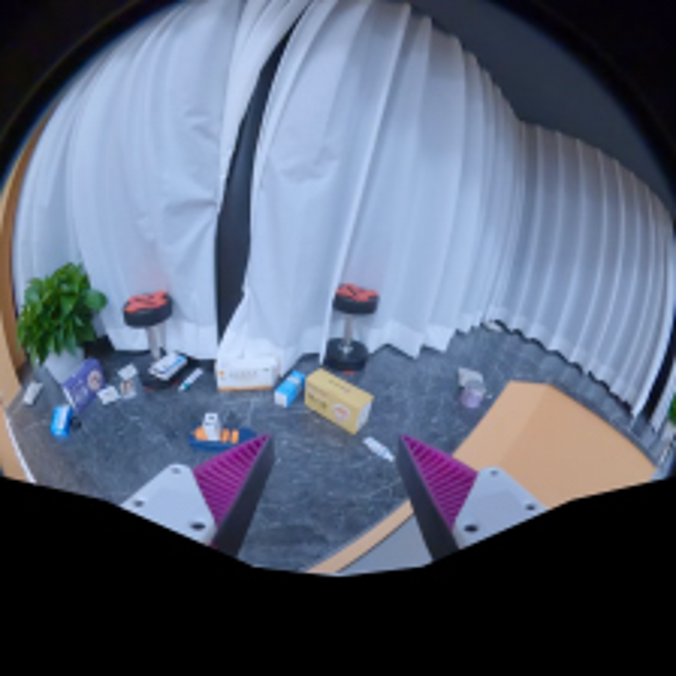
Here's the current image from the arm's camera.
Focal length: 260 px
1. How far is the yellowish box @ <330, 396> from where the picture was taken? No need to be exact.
66 centimetres.
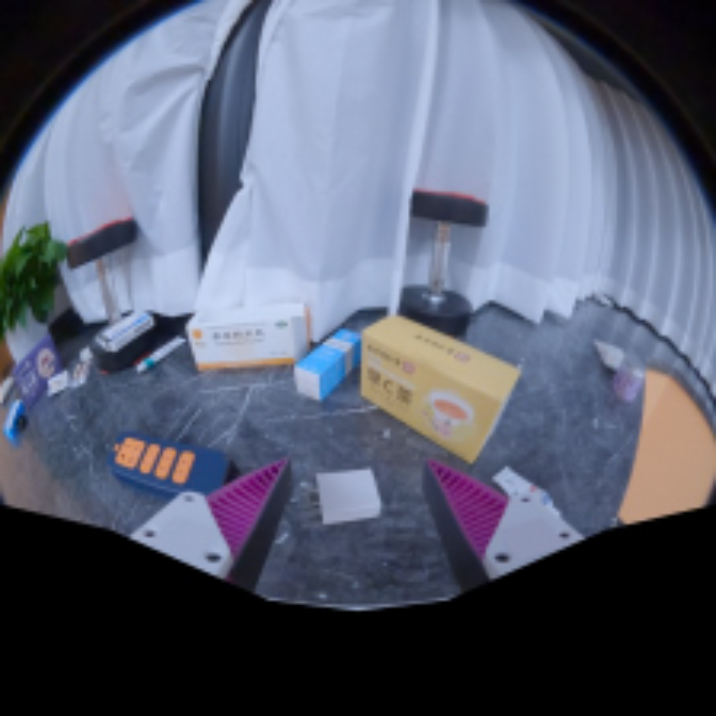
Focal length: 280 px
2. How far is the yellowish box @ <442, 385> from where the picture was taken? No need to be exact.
27 centimetres.
